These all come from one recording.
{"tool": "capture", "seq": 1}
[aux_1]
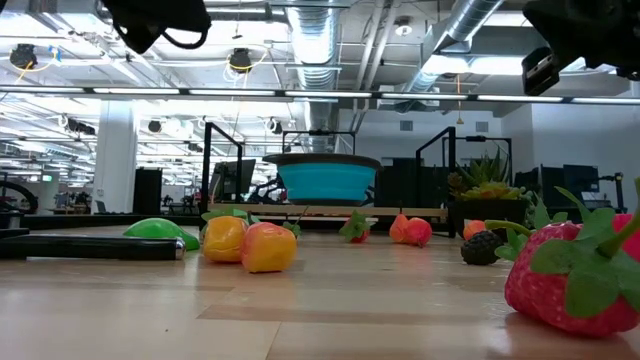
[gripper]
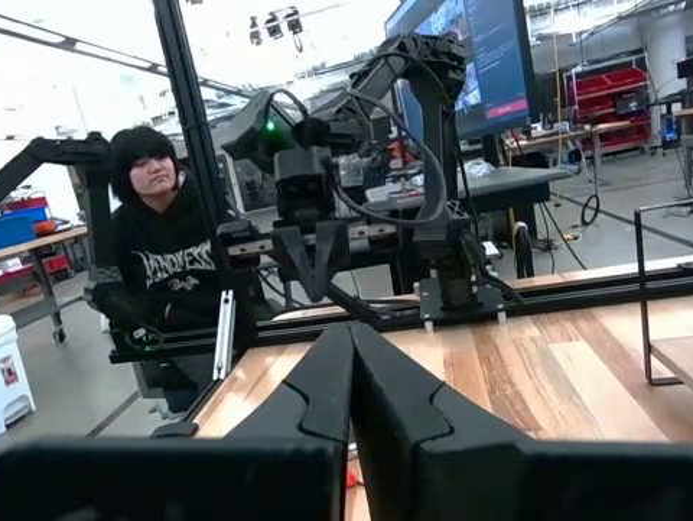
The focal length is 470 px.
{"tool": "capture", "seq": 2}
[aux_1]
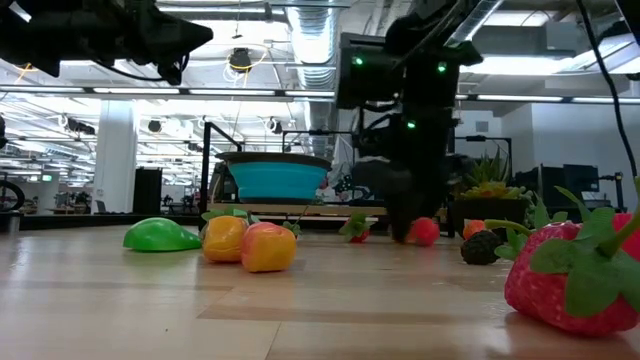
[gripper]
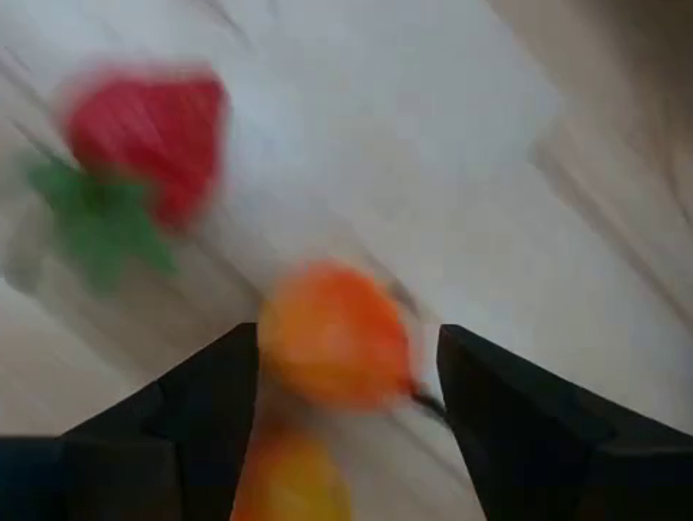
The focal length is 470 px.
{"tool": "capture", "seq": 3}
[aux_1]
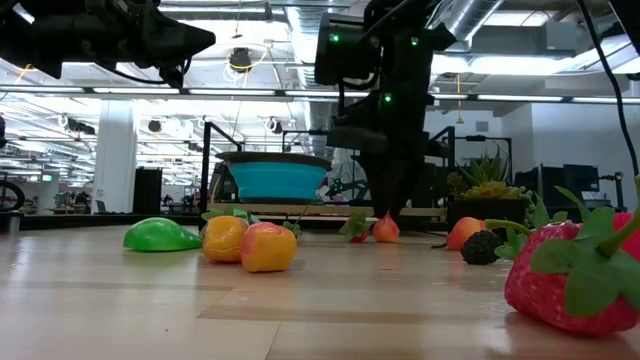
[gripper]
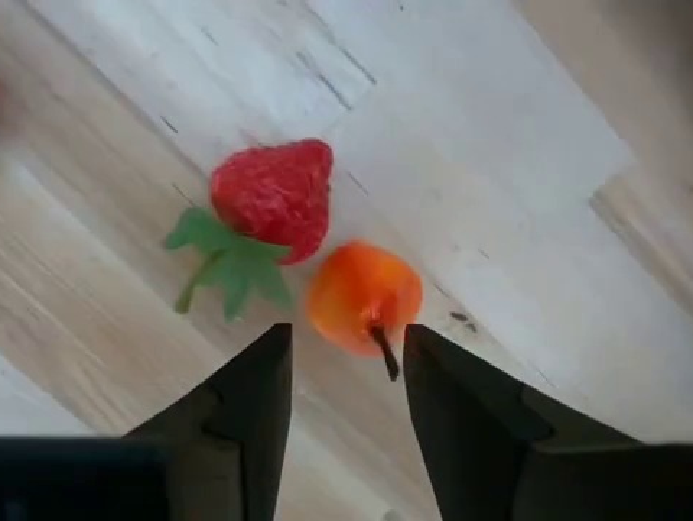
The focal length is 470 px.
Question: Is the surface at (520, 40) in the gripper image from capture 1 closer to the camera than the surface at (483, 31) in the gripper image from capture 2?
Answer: no

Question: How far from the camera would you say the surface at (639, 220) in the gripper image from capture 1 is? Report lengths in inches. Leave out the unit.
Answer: 18.7

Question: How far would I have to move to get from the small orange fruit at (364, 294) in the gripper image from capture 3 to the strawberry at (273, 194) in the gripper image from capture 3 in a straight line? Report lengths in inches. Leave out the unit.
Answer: 1.4

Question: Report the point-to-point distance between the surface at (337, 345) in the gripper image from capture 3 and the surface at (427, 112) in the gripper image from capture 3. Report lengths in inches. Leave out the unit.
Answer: 2.9

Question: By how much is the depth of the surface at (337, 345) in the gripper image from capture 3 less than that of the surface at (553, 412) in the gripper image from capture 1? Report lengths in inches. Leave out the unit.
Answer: 13.7

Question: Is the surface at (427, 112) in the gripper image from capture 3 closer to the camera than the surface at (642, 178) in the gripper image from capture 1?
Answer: yes

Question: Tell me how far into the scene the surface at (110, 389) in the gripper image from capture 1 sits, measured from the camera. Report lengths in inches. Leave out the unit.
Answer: 117.0

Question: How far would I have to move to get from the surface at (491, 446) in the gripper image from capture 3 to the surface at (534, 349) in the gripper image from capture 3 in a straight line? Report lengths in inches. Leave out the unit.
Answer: 3.8

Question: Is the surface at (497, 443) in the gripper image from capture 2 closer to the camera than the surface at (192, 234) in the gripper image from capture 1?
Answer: yes

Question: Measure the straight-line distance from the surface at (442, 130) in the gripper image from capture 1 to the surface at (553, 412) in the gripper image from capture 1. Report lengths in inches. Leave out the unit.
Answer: 16.1

